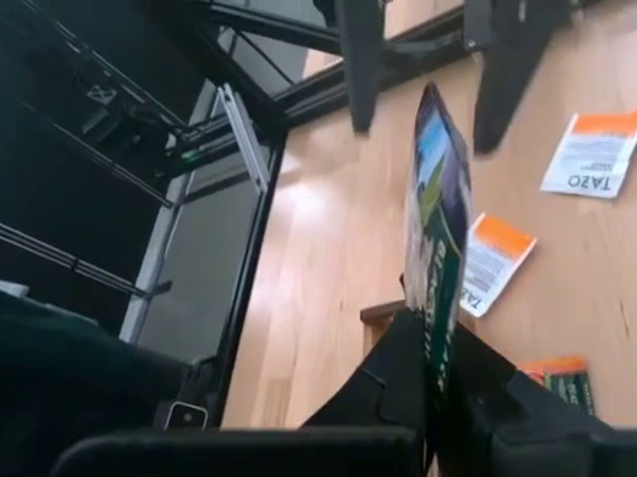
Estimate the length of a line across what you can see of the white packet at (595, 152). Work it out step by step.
Actual size ~ 6.2 cm
Opposite edges: (563, 140), (629, 165)
Apparent size = sqrt((629 - 563)**2 + (165 - 140)**2) = 71 px
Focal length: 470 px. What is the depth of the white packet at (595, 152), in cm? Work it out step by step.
Depth = focal length * actual size / apparent size = 470 * 6.2 / 71 = 41.0 cm
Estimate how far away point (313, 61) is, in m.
0.732
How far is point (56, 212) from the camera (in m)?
2.132
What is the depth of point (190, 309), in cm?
213.8
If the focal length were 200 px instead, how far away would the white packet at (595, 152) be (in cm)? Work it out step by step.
Depth = focal length * actual size / apparent size = 200 * 6.2 / 71 = 17.5 cm
